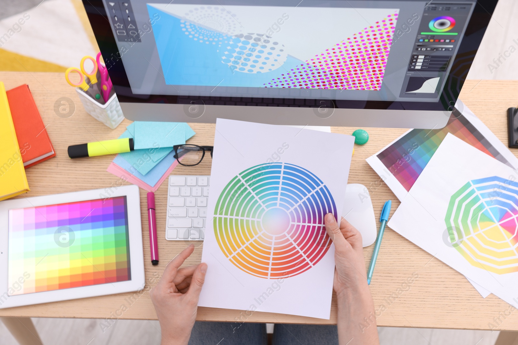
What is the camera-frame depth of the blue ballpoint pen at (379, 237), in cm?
77.3
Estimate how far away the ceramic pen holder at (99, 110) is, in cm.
82.1
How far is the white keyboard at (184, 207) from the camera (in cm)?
79.3
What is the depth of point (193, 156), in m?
0.846
